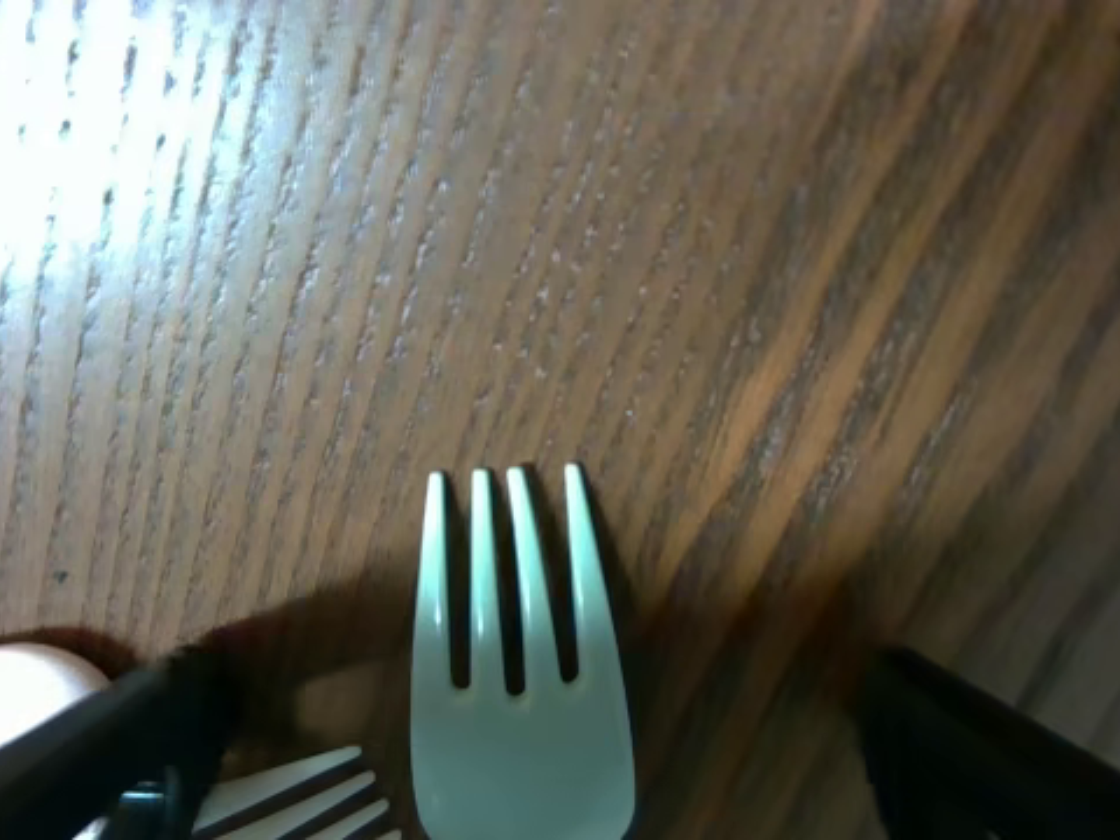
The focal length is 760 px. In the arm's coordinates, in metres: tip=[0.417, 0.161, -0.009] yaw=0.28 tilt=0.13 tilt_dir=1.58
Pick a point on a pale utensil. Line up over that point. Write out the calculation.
Pale utensil: pixel (521, 759)
Where the gripper would land: (528, 688)
Offset right in the image ≈ -0.001 m
Offset up in the image ≈ -0.008 m
Image right, in the arm's axes = (cos(yaw), sin(yaw)) = (cos(0.28), sin(0.28)) = (0.961, 0.276)
Image up, in the arm's axes = (-sin(yaw), cos(yaw)) = (-0.276, 0.961)
Move = offset right * image right + offset up * image up = -0.001 * (0.961, 0.276) + (-0.008) * (-0.276, 0.961) = (0.001, -0.008) m
New position = tip + move = (0.417, 0.161) + (0.001, -0.008) = (0.418, 0.153) m
Length of the move = sqrt(0.001^2 + (-0.008)^2) = 0.008 m
Already lined up (within 0.02 m)? 0.008 < 0.02, so yes
